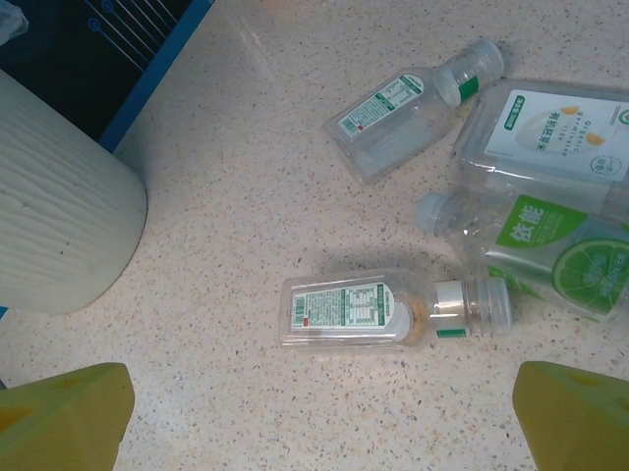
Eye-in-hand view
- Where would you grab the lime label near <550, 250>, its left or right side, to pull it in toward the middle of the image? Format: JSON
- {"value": "left"}
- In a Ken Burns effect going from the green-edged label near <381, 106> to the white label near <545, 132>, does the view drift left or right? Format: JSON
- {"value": "right"}
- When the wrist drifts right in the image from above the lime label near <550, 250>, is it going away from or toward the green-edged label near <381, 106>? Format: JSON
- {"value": "away from"}
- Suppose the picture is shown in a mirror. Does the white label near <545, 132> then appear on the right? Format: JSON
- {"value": "no"}
